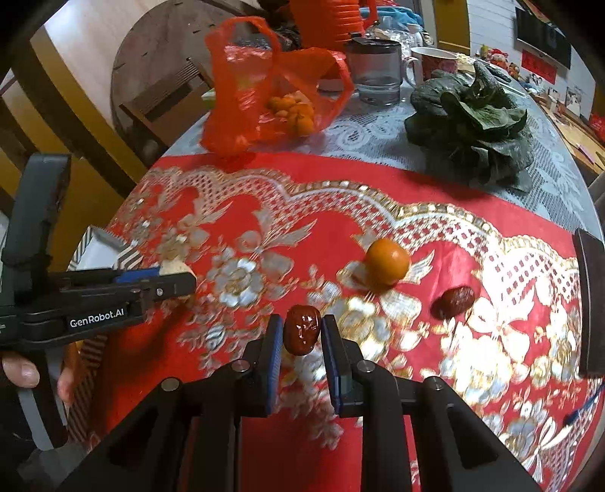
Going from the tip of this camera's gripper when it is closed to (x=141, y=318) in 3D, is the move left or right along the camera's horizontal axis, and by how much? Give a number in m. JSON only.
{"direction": "left", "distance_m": 0.087}

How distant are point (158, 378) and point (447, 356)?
0.818ft

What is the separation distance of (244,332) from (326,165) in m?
0.19

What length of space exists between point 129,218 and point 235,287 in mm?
293

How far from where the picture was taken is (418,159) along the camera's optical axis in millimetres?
219

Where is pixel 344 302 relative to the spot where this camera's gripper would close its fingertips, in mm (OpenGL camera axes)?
(33, 6, -39)

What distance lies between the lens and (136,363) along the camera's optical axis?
0.619ft

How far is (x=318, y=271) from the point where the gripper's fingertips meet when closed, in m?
0.07

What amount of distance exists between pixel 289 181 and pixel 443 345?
0.708 feet

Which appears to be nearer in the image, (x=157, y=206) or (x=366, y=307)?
(x=366, y=307)

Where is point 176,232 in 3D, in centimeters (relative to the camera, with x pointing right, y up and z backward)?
(-15.3, 3.5, -26.1)

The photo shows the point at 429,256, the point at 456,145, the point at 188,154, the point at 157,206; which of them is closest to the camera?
the point at 429,256

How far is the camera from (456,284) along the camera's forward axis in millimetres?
147

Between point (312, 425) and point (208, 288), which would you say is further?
point (208, 288)

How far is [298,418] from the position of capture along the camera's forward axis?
0.14 meters

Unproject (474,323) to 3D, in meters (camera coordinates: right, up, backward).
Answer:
(0.129, -0.046, -0.130)

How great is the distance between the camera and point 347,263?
18.2 centimetres

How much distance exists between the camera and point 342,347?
0.09 metres

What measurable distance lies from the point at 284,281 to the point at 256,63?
0.757 feet

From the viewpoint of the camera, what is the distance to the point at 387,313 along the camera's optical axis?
0.15 metres

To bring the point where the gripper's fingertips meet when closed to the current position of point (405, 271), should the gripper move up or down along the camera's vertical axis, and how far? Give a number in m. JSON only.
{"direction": "up", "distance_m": 0.029}

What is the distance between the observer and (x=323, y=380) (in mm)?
145

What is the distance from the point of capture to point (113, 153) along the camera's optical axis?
22.51 inches

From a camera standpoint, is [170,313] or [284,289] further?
[170,313]

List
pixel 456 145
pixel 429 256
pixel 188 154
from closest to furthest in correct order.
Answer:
pixel 429 256 → pixel 456 145 → pixel 188 154

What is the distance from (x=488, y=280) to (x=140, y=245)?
0.41m

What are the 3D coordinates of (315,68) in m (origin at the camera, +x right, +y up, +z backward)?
(0.022, 0.253, -0.228)
